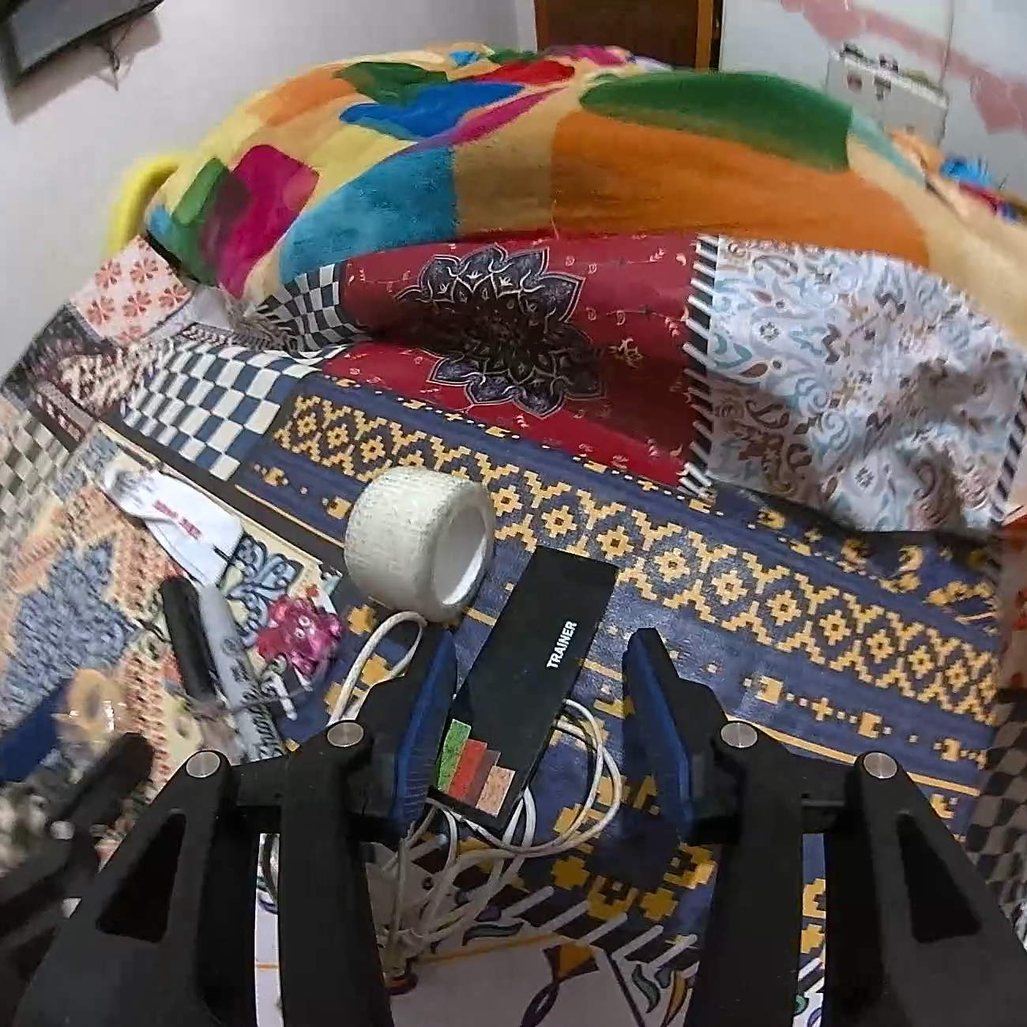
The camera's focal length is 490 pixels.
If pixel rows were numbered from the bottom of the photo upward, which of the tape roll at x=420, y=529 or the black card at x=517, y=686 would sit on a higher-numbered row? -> the tape roll
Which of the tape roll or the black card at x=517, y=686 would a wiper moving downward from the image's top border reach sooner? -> the tape roll
